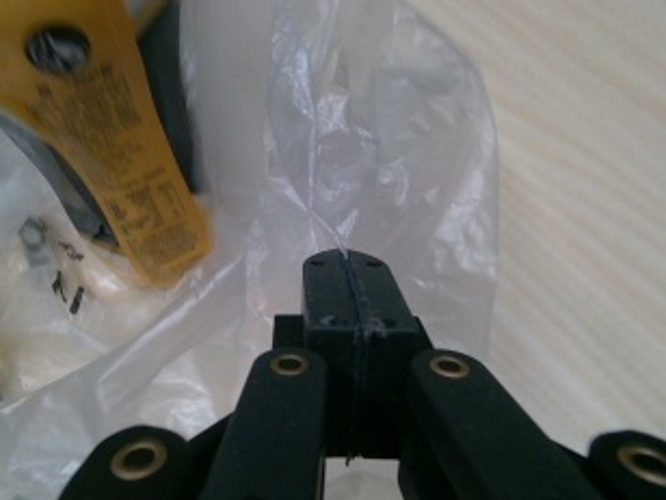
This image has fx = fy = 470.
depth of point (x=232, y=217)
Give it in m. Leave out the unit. 0.192
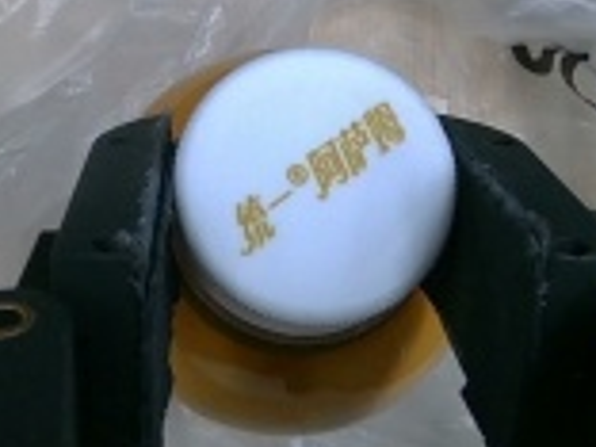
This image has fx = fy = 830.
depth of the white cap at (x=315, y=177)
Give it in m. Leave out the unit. 0.091
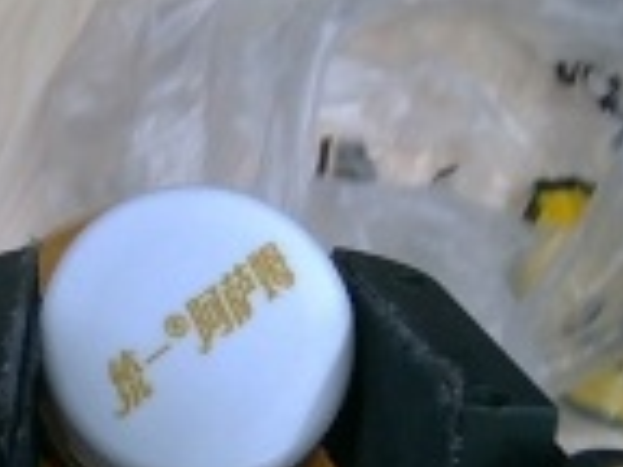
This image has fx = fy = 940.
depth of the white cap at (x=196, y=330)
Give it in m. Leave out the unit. 0.089
